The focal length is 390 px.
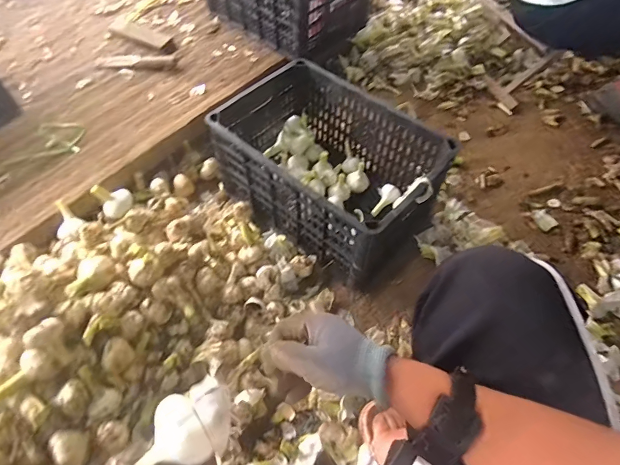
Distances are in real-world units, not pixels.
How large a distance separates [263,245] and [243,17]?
78.0cm

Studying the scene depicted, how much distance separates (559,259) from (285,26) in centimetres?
92.2

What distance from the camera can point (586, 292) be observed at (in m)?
0.842

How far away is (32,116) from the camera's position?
1021 mm

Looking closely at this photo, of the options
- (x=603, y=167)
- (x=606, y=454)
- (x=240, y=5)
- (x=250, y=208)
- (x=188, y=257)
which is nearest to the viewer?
(x=606, y=454)

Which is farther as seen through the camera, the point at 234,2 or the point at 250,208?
the point at 234,2

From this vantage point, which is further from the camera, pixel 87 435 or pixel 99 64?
pixel 99 64

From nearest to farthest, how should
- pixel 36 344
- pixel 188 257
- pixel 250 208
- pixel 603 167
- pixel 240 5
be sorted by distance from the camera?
pixel 36 344 < pixel 188 257 < pixel 250 208 < pixel 603 167 < pixel 240 5

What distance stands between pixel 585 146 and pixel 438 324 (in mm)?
990

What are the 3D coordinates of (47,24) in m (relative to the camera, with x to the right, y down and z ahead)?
(-0.860, -0.683, 1.289)

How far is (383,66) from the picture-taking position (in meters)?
1.310

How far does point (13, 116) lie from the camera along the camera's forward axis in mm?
1019

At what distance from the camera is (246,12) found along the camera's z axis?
1175 mm

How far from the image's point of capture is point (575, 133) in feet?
3.663

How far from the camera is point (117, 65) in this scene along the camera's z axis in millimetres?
1116

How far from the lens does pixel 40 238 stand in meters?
0.815

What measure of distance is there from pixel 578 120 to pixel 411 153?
0.645m

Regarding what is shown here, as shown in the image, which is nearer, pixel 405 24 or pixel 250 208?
pixel 250 208

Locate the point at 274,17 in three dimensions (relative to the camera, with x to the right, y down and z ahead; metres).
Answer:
(-0.099, -0.600, 1.097)

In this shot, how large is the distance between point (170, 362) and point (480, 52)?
4.216 feet

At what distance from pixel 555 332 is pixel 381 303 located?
0.445 meters

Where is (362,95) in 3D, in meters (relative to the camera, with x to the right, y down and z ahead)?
(0.114, -0.300, 0.861)

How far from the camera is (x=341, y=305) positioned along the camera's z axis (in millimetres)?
827
